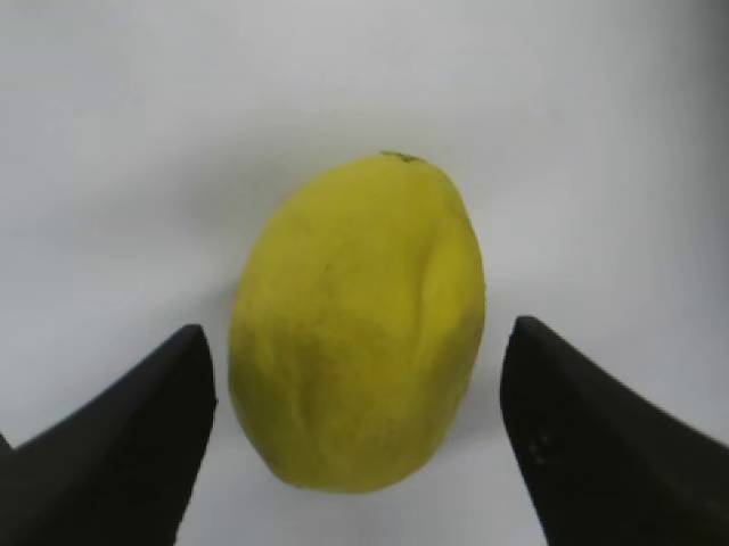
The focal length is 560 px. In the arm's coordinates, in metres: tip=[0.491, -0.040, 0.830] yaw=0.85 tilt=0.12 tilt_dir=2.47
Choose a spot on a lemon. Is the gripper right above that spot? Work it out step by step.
Lemon: pixel (359, 324)
Where the gripper would land: (361, 369)
Offset right in the image ≈ 0.000 m
Offset up in the image ≈ 0.016 m
Image right, in the arm's axes = (cos(yaw), sin(yaw)) = (cos(0.85), sin(0.85)) = (0.660, 0.751)
Image up, in the arm's axes = (-sin(yaw), cos(yaw)) = (-0.751, 0.660)
Move = offset right × image right + offset up × image up = 0.000 × (0.660, 0.751) + 0.016 × (-0.751, 0.660) = (-0.012, 0.011) m
Goal = tip + move = (0.491, -0.040) + (-0.012, 0.011) = (0.479, -0.029) m
Length of the move = √((-0.012)² + 0.011²) = 0.016 m
Lined up (within 0.02 m)? 0.016 < 0.02, so yes
